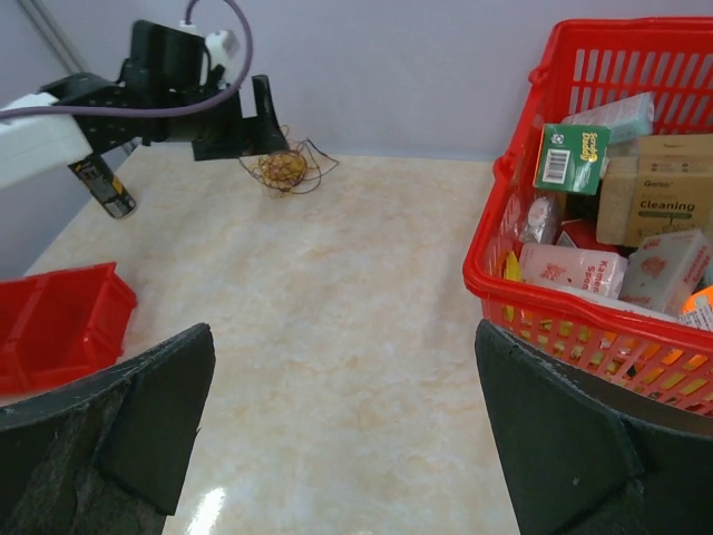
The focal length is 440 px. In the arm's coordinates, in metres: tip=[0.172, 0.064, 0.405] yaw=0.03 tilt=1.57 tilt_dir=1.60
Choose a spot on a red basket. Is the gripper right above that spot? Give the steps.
Red basket: at (501, 297)
Going straight down, the gripper lands at: (415, 532)
Error right in the picture ≈ 0.093 m
Error up in the picture ≈ 0.123 m
Picture right, in the arm's axes = (cos(yaw), sin(yaw)) = (cos(0.03), sin(0.03)) = (1.000, 0.030)
Picture up, in the arm's axes = (-sin(yaw), cos(yaw)) = (-0.030, 1.000)
Move = error right × picture right + error up × picture up = 0.093 × (1.000, 0.030) + 0.123 × (-0.030, 1.000) = (0.089, 0.126) m
New position = tip + move = (0.172, 0.064) + (0.089, 0.126) = (0.261, 0.190) m
Distance to move = √(0.089² + 0.126²) = 0.154 m
Lined up (within 0.02 m)? 0.154 ≥ 0.02, so no
